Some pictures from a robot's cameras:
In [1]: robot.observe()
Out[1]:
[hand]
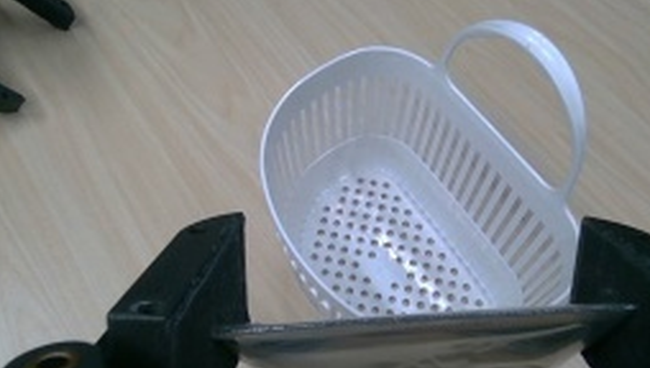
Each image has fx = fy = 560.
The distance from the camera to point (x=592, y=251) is 9.3 cm.
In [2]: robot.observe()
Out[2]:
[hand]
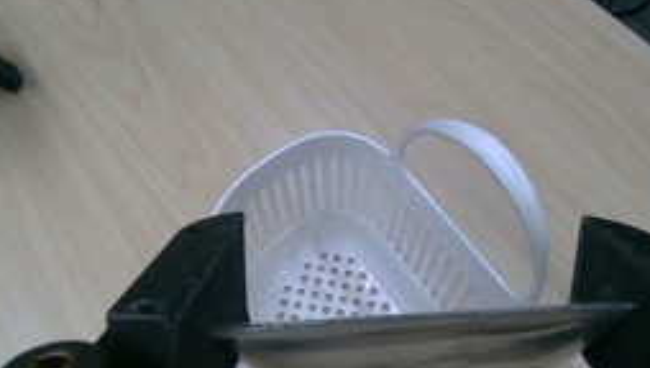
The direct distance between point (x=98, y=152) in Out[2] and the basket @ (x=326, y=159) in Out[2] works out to 18.9 cm.
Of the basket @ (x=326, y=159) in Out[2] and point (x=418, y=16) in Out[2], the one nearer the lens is the basket @ (x=326, y=159) in Out[2].
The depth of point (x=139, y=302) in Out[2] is 7.2 cm.
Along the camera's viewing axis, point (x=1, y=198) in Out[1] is 36.5 cm out.
